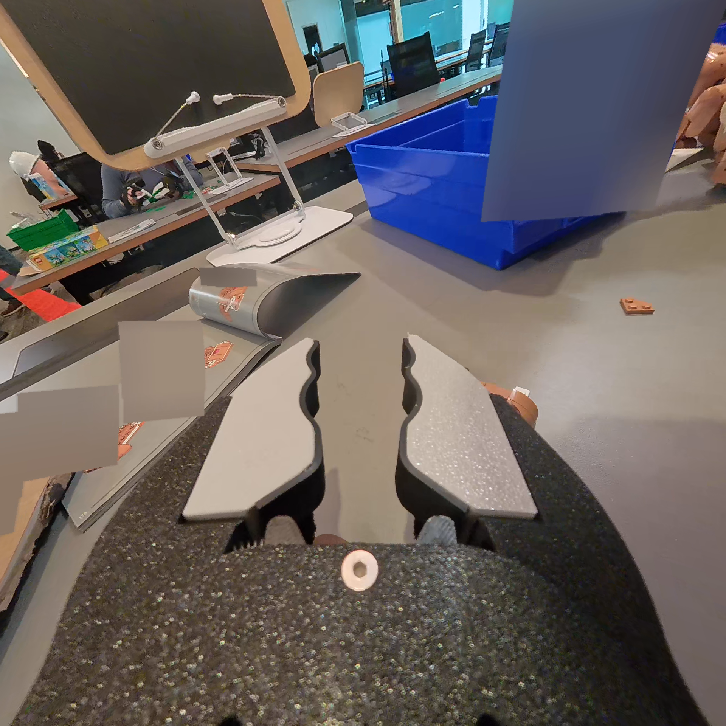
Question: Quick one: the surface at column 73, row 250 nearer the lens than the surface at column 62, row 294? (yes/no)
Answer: Yes

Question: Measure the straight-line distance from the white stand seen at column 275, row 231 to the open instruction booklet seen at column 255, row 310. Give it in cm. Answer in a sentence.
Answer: Between the white stand seen at column 275, row 231 and the open instruction booklet seen at column 255, row 310, the distance is 30.1cm.

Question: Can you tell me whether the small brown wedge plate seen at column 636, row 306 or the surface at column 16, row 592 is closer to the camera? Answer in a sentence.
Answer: Of the two, the small brown wedge plate seen at column 636, row 306 and the surface at column 16, row 592, the one nearest the camera is the surface at column 16, row 592.

